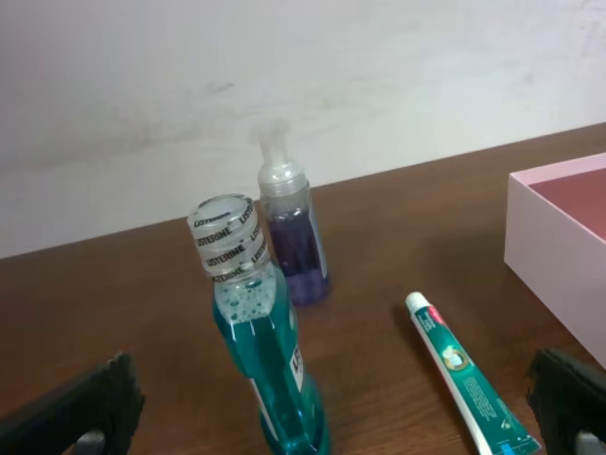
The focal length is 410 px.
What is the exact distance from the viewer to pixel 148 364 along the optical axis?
0.367 metres

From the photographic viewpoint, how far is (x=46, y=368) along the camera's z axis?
15.49 inches

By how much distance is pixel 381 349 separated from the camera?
0.320m

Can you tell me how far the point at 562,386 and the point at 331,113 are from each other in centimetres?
54.1

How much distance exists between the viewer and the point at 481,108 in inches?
23.54

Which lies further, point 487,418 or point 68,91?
point 68,91

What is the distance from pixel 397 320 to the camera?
1.128 ft

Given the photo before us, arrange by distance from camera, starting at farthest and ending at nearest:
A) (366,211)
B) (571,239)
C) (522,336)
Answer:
1. (366,211)
2. (522,336)
3. (571,239)

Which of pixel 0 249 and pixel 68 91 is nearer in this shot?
pixel 68 91

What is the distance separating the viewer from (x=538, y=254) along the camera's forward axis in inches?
12.43

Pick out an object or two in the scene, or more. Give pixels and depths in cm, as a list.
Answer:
- toothpaste tube (465,386): 25.9 cm
- teal mouthwash bottle (260,340): 18.6 cm
- pale wall (313,77): 55.9 cm
- purple pump bottle (292,223): 35.7 cm

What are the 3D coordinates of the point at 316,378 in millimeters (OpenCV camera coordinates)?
(11, 115, 311)

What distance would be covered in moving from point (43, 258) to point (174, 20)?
37.6 centimetres

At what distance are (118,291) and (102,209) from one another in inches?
7.23

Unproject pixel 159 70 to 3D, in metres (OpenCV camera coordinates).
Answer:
(-0.181, -0.200, 0.539)

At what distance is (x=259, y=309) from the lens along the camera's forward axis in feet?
0.616

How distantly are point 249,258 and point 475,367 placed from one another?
178mm

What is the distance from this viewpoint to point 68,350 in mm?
408
